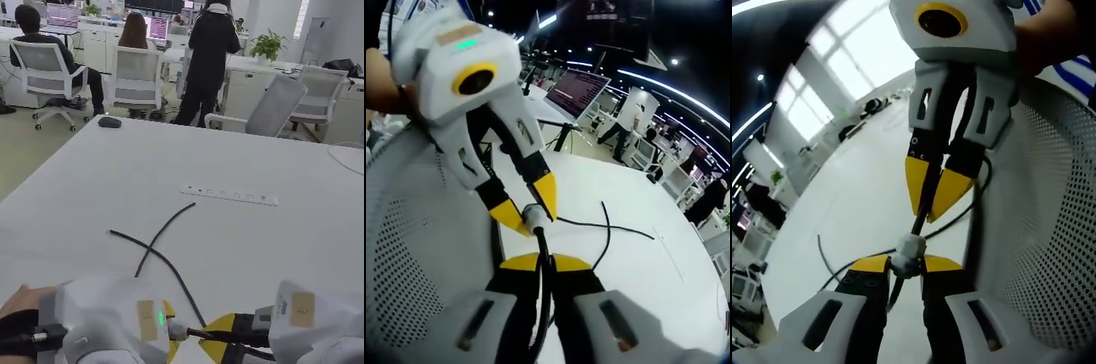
The estimated depth of the spot at pixel <802, 134> from the camera is 3.416 meters.
distance from the spot at pixel <1013, 221> to the spot at pixel <778, 166> is roughly 5.918 meters
The camera is separated from the spot at pixel <778, 166> by 3.880 meters.
Measured from the camera, the farther of the spot at pixel <883, 307> and the spot at pixel <1024, 179> is the spot at pixel <1024, 179>.
Of the spot at pixel <797, 114> and the spot at pixel <1013, 221>, the lower depth value goes to the spot at pixel <1013, 221>.
The spot at pixel <994, 235> appears at a camera distance of 0.242 meters.
